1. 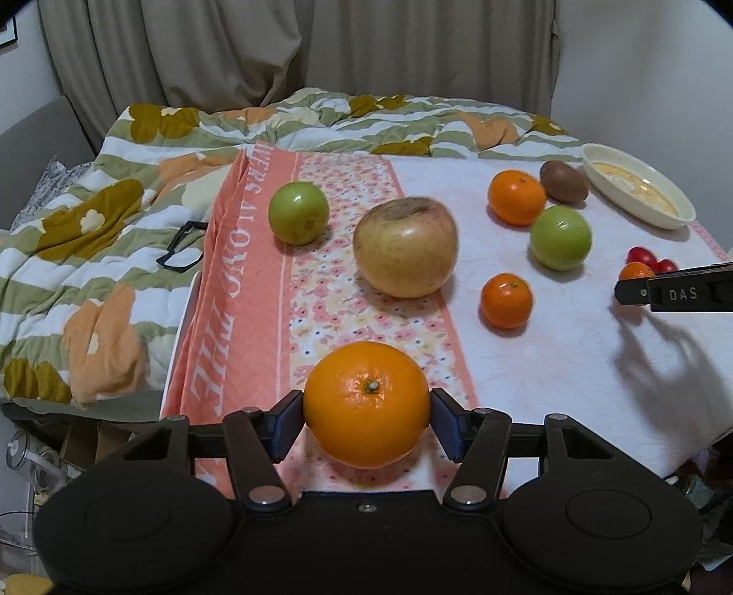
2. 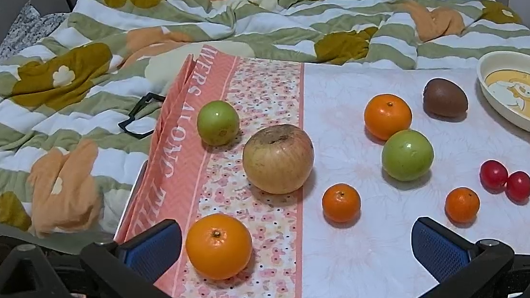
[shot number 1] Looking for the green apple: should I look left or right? Right.
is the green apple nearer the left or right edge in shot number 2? Right.
